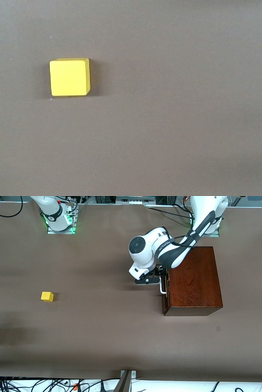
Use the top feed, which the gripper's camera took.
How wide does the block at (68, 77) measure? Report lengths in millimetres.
55 millimetres
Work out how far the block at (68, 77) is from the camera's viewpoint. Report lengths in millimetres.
498 millimetres
